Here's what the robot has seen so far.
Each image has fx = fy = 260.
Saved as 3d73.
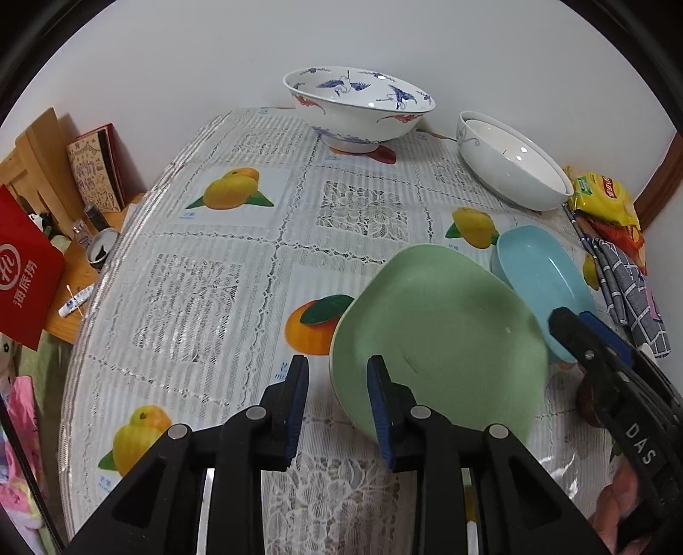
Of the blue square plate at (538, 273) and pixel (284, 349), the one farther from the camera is the blue square plate at (538, 273).
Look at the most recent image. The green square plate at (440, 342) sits 16.6 cm from the camera.
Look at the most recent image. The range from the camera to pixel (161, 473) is 5.0 cm.
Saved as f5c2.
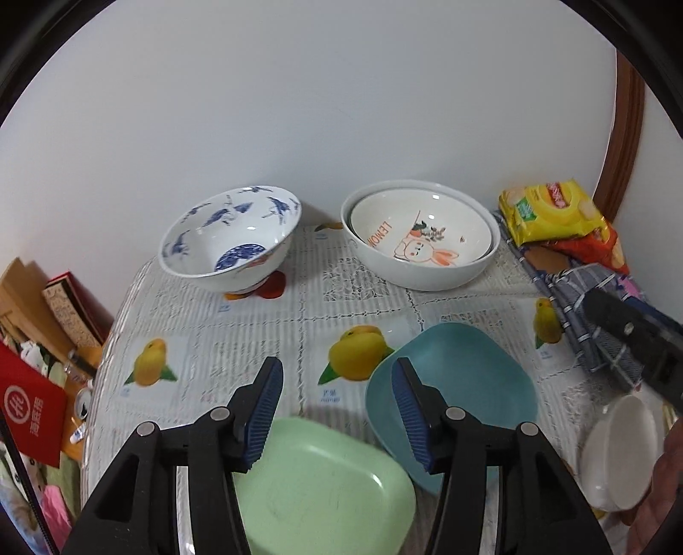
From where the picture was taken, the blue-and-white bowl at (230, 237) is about 35.4 cm away.
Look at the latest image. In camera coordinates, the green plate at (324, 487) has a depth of 15.9 cm.
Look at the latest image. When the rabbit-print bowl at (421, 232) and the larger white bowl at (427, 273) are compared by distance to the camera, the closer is the larger white bowl.
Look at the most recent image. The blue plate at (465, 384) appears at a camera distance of 21.6 cm.
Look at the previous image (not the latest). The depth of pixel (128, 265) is 17.9 cm.
